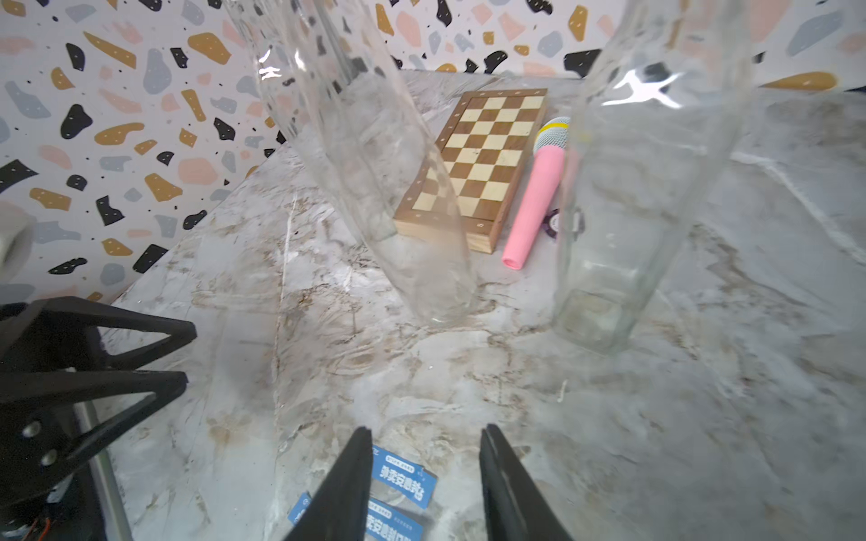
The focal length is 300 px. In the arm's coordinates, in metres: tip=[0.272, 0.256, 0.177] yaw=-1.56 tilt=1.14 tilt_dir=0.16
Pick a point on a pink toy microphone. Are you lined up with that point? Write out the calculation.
Pink toy microphone: at (551, 138)
Where the gripper would land if lowered vertically: (494, 486)
Error right in the picture ≈ 0.103 m
Error up in the picture ≈ 0.285 m
Picture right, in the arm's axes = (cos(yaw), sin(yaw)) = (cos(-1.56), sin(-1.56)) = (0.011, -1.000)
Picture up, in the arm's axes = (-sin(yaw), cos(yaw)) = (1.000, 0.011)
Move = error right · picture right + error up · picture up = 0.103 · (0.011, -1.000) + 0.285 · (1.000, 0.011) = (0.286, -0.100) m
Goal = tip + move = (0.272, 0.256) + (0.286, -0.100) = (0.558, 0.156) m
Distance to move = √(0.286² + (-0.100)²) = 0.303 m
Lined up (within 0.02 m)? 0.303 ≥ 0.02, so no
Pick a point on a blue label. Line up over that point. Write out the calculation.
Blue label: at (401, 474)
Where the gripper would land if lowered vertically: (494, 486)
Error right in the picture ≈ -0.071 m
Error up in the picture ≈ 0.008 m
Picture right, in the arm's axes = (cos(yaw), sin(yaw)) = (cos(-1.56), sin(-1.56)) = (0.011, -1.000)
Picture up, in the arm's axes = (-sin(yaw), cos(yaw)) = (1.000, 0.011)
Move = error right · picture right + error up · picture up = -0.071 · (0.011, -1.000) + 0.008 · (1.000, 0.011) = (0.007, 0.071) m
Goal = tip + move = (0.272, 0.256) + (0.007, 0.071) = (0.279, 0.327) m
Distance to move = √(0.007² + 0.071²) = 0.071 m
Lined up already (within 0.02 m)? 0.071 ≥ 0.02, so no
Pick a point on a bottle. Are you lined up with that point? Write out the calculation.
Bottle: at (665, 107)
Where the gripper would land if lowered vertically: (494, 486)
Error right in the picture ≈ 0.093 m
Error up in the picture ≈ 0.087 m
Picture right, in the arm's axes = (cos(yaw), sin(yaw)) = (cos(-1.56), sin(-1.56)) = (0.011, -1.000)
Picture up, in the arm's axes = (-sin(yaw), cos(yaw)) = (1.000, 0.011)
Move = error right · picture right + error up · picture up = 0.093 · (0.011, -1.000) + 0.087 · (1.000, 0.011) = (0.088, -0.092) m
Goal = tip + move = (0.272, 0.256) + (0.088, -0.092) = (0.360, 0.164) m
Distance to move = √(0.088² + (-0.092)²) = 0.127 m
Lined up (within 0.02 m)? 0.127 ≥ 0.02, so no
